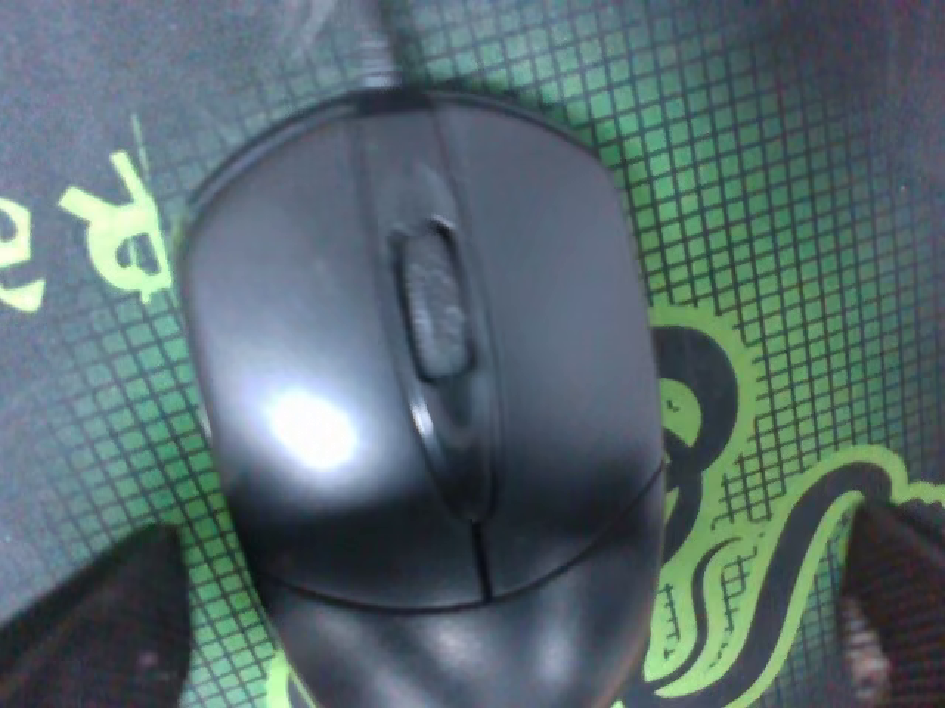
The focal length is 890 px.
<question>Sideways move to line up with the mouse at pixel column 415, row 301, please. Tell me briefly.</question>
<answer>From here, 11 mm left.</answer>
<question>Report the depth value at the mouse. Tell me briefly.</question>
<answer>Roughly 106 mm.</answer>
<question>Work out whether, in its camera frame, the gripper shifts up or down to point straight at the mouse. Tell me briefly.</question>
<answer>Up, toward the mouse.</answer>
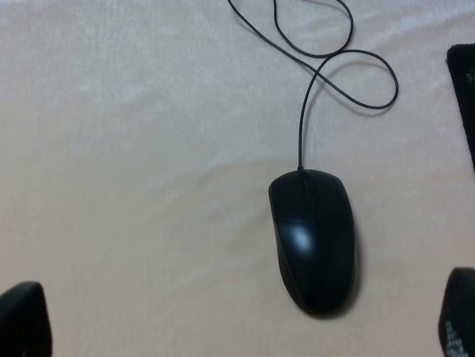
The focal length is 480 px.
<question>Sideways move to line up with the mouse, please. Tell me briefly.</question>
<answer>From here, 59 mm right.</answer>
<question>Report the depth value at the mouse. Tell me briefly.</question>
<answer>Roughly 348 mm.</answer>
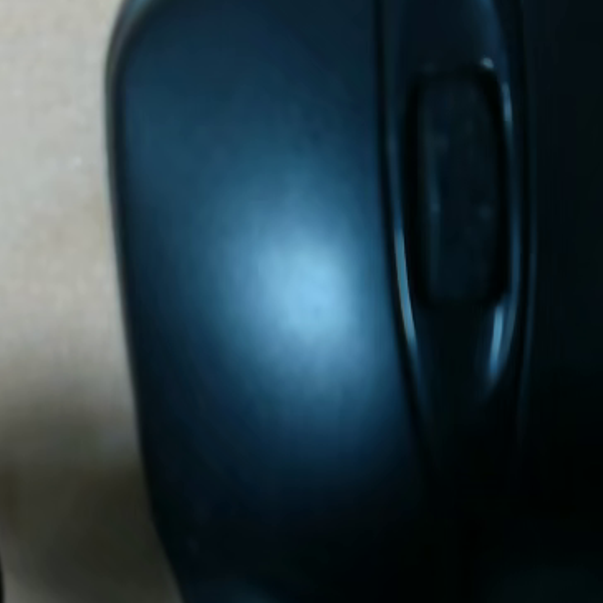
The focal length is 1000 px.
<question>Sideways move to line up with the mouse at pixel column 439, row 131, please. Tell me briefly.</question>
<answer>From here, 2 mm right.</answer>
<question>Report the depth value at the mouse. Tell me briefly.</question>
<answer>Roughly 82 mm.</answer>
